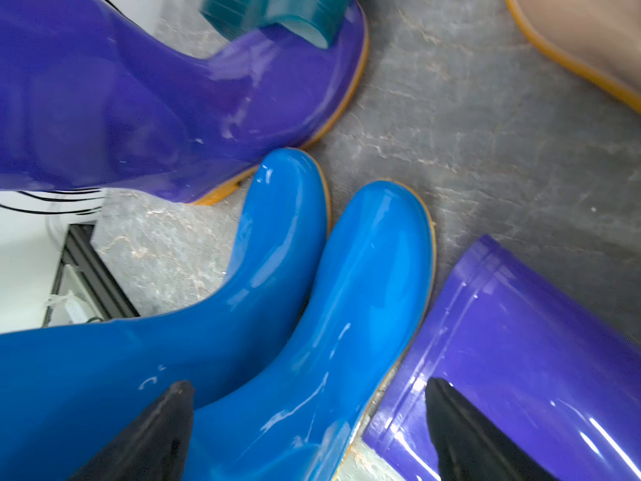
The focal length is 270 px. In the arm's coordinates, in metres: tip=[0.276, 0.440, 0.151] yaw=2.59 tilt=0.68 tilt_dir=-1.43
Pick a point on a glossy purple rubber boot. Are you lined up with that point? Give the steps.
Glossy purple rubber boot: pixel (588, 405)
Going straight down, the gripper lands at: (375, 329)
Offset right in the picture ≈ 0.096 m
Offset up in the picture ≈ -0.015 m
Picture right, in the arm's axes = (cos(yaw), sin(yaw)) = (cos(2.59), sin(2.59)) = (-0.852, 0.524)
Picture up, in the arm's axes = (-sin(yaw), cos(yaw)) = (-0.524, -0.852)
Move = offset right × picture right + offset up × picture up = 0.096 × (-0.852, 0.524) + (-0.015) × (-0.524, -0.852) = (-0.074, 0.063) m
New position = tip + move = (0.276, 0.440) + (-0.074, 0.063) = (0.202, 0.503) m
Length of the move = √((-0.074)² + 0.063²) = 0.097 m
Lined up (within 0.02 m)? 0.097 ≥ 0.02, so no
